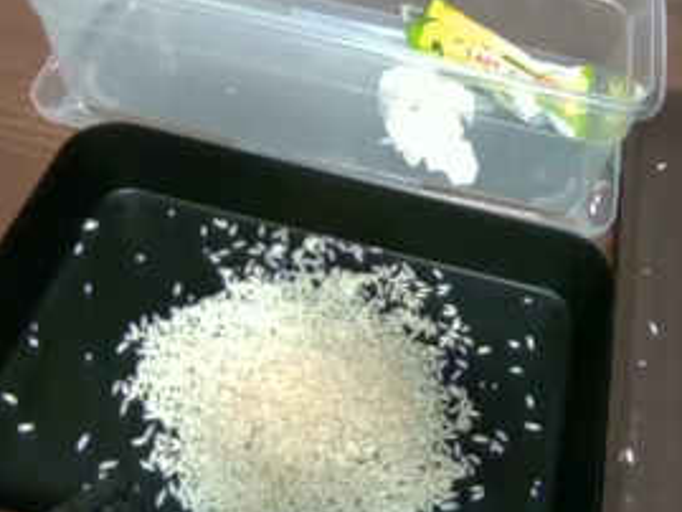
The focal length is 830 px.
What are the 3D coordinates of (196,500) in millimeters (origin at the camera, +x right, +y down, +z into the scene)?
(-57, 101, 360)

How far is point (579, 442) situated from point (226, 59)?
244 mm

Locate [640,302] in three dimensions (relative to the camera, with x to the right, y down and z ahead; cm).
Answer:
(16.0, 2.5, 42.2)

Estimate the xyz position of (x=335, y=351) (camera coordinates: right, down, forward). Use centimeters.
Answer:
(-0.1, 4.4, 39.6)

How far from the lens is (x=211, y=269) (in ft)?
1.390

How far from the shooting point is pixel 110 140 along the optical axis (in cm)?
42.3

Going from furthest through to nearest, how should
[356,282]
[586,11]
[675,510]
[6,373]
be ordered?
[586,11]
[356,282]
[6,373]
[675,510]

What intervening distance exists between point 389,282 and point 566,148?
0.371 ft

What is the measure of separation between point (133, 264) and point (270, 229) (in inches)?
2.67

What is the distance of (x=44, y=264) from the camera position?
16.09 inches

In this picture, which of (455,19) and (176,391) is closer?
(176,391)

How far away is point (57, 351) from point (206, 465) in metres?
0.088

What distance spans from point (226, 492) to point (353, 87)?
19.2 cm

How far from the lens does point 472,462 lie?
0.371 m

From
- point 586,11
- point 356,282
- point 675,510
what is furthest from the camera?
point 586,11

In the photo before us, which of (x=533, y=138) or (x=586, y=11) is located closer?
(x=533, y=138)

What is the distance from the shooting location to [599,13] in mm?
457

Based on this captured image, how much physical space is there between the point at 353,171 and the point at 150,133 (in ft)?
0.347

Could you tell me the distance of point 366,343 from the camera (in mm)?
401

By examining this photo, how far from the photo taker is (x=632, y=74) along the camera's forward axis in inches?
15.82

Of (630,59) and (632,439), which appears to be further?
(630,59)

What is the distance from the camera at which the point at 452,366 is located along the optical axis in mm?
398

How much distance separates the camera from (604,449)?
13.89 inches
